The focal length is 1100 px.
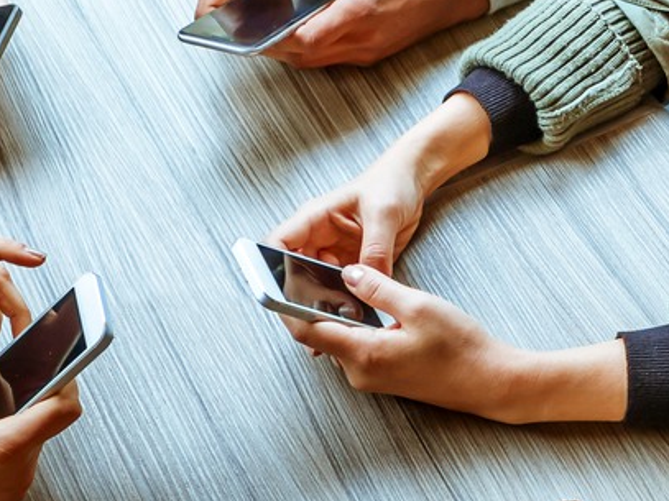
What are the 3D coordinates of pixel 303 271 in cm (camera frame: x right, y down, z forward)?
(-2, 2, 85)

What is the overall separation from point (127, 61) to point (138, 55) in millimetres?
13

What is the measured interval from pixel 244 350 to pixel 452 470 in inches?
7.4

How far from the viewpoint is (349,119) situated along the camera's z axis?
1007 millimetres

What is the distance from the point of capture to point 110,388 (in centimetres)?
85

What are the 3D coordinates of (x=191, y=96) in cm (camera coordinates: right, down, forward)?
(-13, -14, 101)

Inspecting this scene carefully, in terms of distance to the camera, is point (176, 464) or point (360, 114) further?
point (360, 114)

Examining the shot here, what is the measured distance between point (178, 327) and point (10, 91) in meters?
0.31

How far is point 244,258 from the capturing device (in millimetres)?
821

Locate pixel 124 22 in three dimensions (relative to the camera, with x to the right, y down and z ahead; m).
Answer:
(-0.20, -0.22, 1.06)

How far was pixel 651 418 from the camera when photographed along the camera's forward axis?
83cm

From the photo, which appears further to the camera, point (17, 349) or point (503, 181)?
point (503, 181)

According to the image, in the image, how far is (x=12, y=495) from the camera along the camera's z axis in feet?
2.57

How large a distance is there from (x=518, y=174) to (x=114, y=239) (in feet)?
1.15

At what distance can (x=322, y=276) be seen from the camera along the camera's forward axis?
86cm

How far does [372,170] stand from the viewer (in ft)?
3.05

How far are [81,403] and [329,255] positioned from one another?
24 centimetres

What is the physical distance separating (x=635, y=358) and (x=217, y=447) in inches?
12.4

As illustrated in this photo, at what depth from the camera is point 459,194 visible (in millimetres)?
960

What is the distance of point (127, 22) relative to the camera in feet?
3.47

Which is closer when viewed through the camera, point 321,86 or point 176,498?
point 176,498
